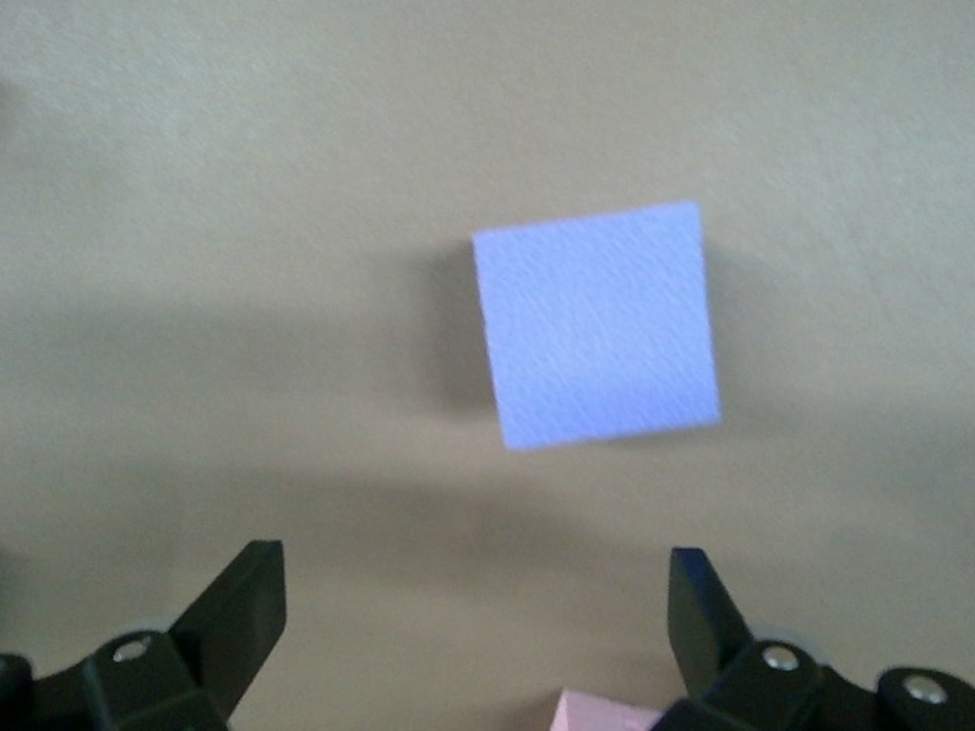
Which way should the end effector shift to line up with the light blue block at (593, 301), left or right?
I'd say right.
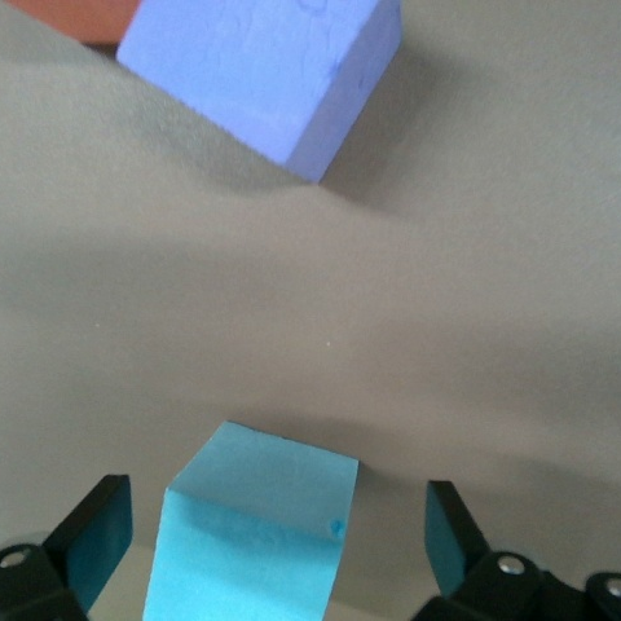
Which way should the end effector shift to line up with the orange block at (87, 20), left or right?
I'd say left.
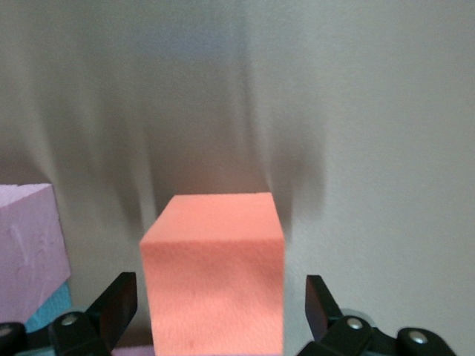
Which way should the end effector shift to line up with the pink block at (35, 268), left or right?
I'd say left.
